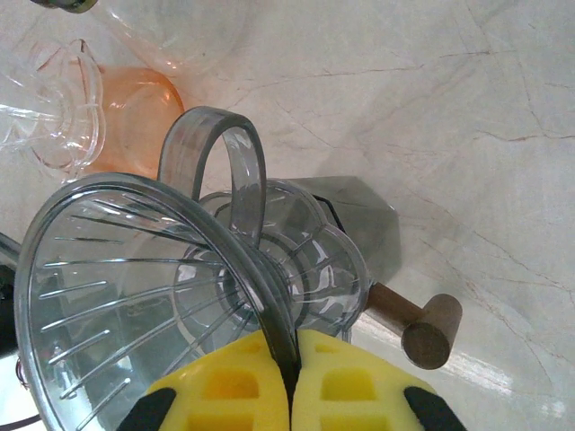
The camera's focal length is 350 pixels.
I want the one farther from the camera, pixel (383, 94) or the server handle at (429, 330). Between pixel (383, 94) and the server handle at (429, 330), the object deeper in the scene is pixel (383, 94).
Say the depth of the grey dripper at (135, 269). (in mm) In this image, the depth of the grey dripper at (135, 269) is roughly 143 mm.
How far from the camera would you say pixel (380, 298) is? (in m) The estimated depth of pixel (380, 298) from the camera is 0.164 m.
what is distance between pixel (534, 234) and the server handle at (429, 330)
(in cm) Going straight from pixel (534, 234) to the server handle at (429, 330) covers 10.8 cm.
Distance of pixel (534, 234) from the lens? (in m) The range from the camera to pixel (534, 234) is 0.200 m.
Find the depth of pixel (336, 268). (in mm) Pixel (336, 268) lies at roughly 161 mm from the camera.
